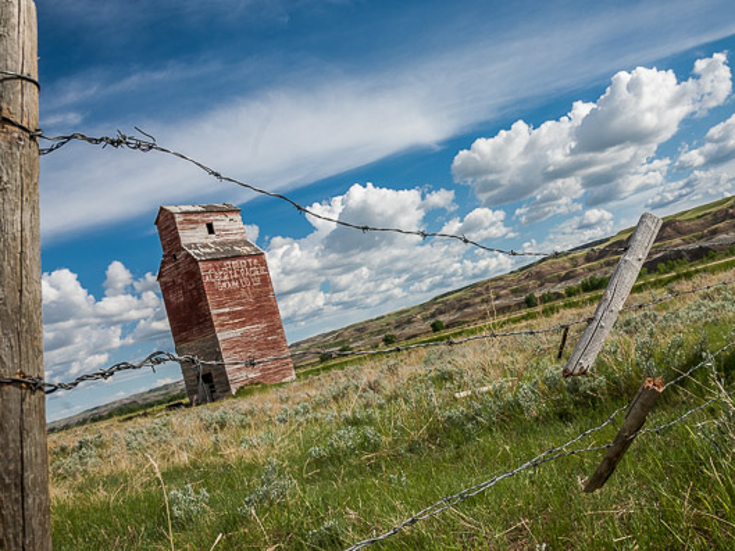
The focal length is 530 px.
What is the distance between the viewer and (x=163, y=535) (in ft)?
17.8

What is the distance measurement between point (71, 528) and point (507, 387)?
5676 mm

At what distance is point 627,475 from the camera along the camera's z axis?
3434 millimetres

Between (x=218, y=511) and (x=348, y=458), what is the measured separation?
73.5 inches

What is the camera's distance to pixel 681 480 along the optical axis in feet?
9.89

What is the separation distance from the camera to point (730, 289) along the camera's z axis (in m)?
18.1

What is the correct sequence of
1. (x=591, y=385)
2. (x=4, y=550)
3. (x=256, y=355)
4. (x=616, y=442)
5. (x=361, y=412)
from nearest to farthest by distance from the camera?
(x=4, y=550)
(x=616, y=442)
(x=591, y=385)
(x=361, y=412)
(x=256, y=355)

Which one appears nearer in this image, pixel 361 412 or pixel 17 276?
pixel 17 276

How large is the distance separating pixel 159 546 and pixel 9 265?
3.54m

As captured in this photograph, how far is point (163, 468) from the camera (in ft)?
30.5

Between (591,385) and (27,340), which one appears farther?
(591,385)

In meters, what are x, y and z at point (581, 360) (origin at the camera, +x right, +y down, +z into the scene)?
(1.66, 0.66, 3.92)

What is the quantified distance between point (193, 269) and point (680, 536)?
102 ft

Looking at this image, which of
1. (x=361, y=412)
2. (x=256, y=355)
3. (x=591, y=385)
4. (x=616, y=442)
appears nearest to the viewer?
(x=616, y=442)

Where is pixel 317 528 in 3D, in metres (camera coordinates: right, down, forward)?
(-0.39, 2.05, 4.25)

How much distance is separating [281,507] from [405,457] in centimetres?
183

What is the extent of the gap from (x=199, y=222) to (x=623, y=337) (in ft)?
95.6

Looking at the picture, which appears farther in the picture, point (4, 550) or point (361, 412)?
point (361, 412)

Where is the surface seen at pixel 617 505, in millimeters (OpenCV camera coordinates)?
(1439, 1330, 2872)

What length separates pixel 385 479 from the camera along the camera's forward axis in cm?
535

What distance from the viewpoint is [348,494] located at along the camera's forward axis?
499 centimetres

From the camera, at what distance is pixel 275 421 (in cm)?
1184

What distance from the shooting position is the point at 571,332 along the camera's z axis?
616 inches
